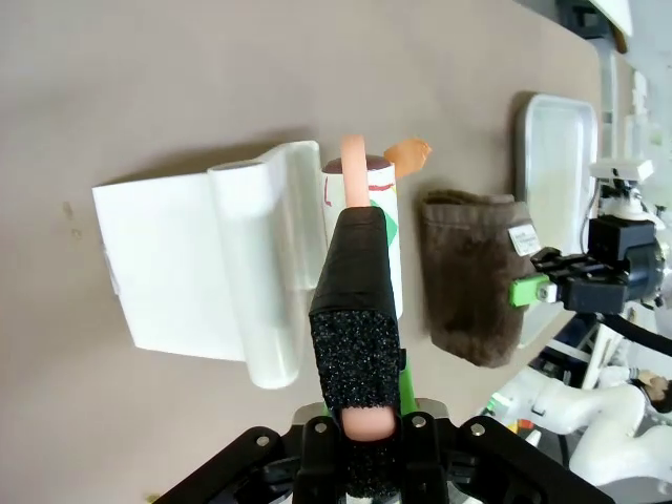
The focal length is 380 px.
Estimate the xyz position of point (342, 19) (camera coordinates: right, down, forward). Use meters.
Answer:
(0.005, -0.176, 0.244)

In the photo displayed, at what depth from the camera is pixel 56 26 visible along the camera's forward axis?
139mm

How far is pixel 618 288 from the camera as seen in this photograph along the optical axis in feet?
0.890

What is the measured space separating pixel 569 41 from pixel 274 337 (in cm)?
65.4

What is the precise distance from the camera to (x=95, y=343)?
20.1 centimetres

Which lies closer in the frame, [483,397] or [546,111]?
[546,111]

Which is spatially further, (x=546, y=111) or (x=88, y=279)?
(x=546, y=111)

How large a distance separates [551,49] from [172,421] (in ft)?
2.111

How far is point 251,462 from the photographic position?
0.084 meters

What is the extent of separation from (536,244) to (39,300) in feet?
1.184

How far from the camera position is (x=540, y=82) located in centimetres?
43.3

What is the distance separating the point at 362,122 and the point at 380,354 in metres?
0.231

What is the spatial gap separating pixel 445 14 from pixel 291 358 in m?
0.332

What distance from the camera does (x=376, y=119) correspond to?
0.288 m

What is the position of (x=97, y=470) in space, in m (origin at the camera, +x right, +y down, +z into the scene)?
(-0.180, 0.161, 0.215)

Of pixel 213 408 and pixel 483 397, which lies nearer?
pixel 213 408

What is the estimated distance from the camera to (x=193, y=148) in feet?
0.695

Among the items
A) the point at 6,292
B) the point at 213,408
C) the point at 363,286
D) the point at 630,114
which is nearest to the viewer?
the point at 363,286

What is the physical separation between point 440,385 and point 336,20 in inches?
16.39

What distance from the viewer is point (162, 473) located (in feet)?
0.820

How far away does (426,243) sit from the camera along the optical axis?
0.348 metres

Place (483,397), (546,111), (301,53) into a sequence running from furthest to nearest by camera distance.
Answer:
(483,397)
(546,111)
(301,53)

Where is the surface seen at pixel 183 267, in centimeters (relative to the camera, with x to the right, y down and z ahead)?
(-7.7, 0.5, 18.3)
